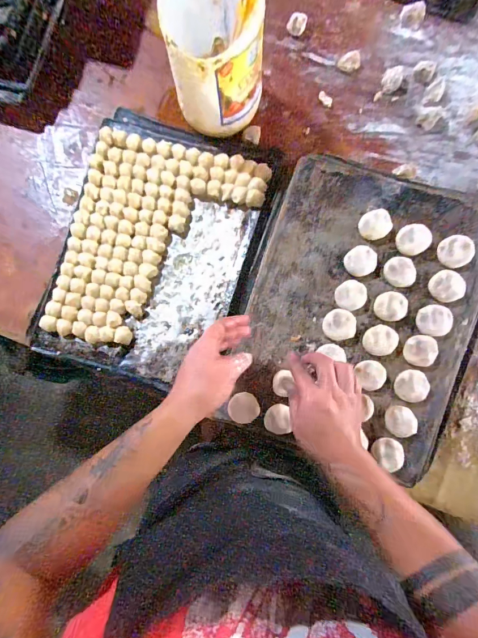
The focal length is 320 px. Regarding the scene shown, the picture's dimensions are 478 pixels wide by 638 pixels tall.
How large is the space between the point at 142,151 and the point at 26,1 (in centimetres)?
30.7

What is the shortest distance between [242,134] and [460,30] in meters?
0.410

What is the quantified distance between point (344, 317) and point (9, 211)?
2.220 ft

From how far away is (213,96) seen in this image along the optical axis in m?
0.541

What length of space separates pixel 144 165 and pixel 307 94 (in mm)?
317

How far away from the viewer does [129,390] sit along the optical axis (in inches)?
21.59

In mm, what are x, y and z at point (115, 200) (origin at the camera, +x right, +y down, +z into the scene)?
(-224, -201, 602)

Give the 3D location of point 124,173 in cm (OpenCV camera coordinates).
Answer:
(-20.8, -24.9, 60.7)

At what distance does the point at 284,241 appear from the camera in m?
0.569

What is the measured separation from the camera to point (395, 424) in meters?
0.487

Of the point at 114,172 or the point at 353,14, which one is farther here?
the point at 353,14

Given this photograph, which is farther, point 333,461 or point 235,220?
point 235,220

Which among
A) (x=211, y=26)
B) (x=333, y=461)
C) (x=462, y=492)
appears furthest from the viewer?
(x=211, y=26)

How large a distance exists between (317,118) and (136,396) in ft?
1.936

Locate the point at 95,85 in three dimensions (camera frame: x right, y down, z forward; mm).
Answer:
(-278, -432, 675)

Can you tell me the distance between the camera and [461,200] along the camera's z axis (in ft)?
1.804

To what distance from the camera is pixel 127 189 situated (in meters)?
0.606

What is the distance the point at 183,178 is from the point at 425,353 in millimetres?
494

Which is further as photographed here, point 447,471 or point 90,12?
point 90,12

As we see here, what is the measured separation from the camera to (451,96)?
0.635m

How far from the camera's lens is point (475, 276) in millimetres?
531

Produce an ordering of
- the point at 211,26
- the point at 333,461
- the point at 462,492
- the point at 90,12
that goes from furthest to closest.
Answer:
the point at 90,12
the point at 211,26
the point at 462,492
the point at 333,461

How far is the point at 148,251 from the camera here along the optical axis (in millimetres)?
600
